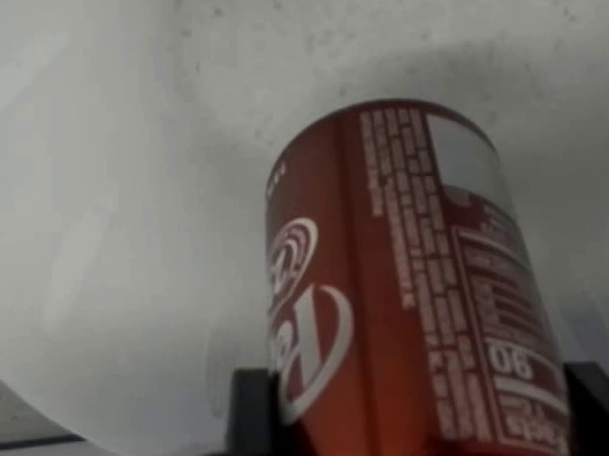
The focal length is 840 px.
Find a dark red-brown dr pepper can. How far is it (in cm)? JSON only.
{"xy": [425, 415], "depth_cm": 13.4}
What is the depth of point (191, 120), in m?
0.239
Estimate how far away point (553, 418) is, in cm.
13.9
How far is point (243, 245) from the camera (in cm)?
26.3
